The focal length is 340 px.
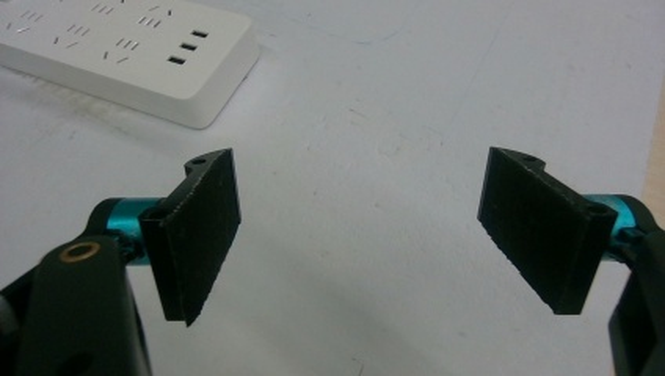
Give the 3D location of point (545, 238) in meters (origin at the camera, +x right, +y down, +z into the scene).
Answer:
(0.054, 0.013, 0.085)

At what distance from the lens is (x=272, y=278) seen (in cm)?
18.0

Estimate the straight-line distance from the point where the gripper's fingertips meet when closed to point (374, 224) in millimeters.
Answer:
85

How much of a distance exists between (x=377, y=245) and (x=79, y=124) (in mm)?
218

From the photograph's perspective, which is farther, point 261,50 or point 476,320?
point 261,50

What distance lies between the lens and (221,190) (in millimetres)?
102

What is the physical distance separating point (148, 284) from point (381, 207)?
13.4 cm

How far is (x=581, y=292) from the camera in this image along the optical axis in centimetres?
8.0

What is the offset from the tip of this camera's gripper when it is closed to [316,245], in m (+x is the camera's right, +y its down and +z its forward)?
(-0.018, 0.025, 0.076)

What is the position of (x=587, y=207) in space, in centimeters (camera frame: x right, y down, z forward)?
(5.7, 0.5, 7.6)

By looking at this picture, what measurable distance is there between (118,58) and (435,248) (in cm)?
23.2

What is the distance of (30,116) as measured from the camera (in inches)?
9.32

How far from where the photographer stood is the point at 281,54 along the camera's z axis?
0.266 m

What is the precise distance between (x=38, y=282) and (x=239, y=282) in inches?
4.90

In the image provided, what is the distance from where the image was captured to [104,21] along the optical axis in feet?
0.793

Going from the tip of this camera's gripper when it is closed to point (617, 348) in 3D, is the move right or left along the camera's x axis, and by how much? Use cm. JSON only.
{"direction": "right", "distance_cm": 4.9}

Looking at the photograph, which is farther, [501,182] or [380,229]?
[380,229]

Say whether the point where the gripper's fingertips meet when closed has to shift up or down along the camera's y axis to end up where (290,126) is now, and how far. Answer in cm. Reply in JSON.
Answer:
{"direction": "up", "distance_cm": 4.8}

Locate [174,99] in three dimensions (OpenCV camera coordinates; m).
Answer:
(-0.096, -0.054, 0.207)

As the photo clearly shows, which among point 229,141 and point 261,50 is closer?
point 229,141

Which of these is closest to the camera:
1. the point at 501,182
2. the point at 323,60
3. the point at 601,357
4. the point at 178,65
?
the point at 501,182

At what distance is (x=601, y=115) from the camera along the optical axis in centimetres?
23.3

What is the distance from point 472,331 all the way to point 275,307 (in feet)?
0.323

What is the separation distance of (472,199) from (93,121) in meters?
0.256

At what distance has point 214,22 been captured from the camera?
0.239 metres

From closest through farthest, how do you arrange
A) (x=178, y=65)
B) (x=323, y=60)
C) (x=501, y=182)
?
(x=501, y=182) < (x=178, y=65) < (x=323, y=60)

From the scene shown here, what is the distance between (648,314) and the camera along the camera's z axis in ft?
0.197
